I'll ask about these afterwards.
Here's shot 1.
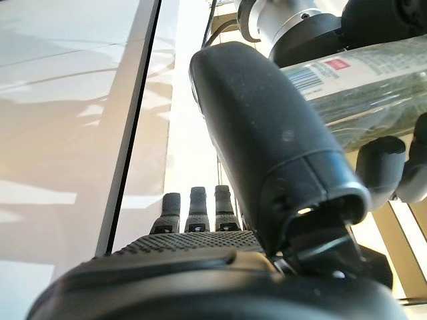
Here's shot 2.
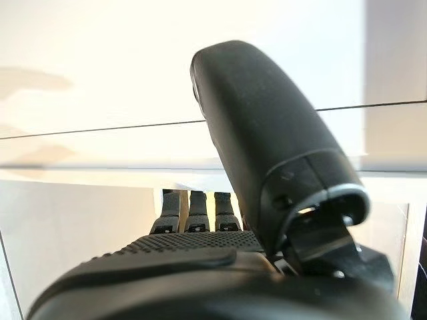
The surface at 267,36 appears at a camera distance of 17.2 cm.
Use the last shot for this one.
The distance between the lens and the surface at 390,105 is 14.5 cm.
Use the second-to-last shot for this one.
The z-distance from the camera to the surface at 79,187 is 22.6 cm.
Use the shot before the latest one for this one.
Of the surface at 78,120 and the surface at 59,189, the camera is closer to the surface at 59,189.
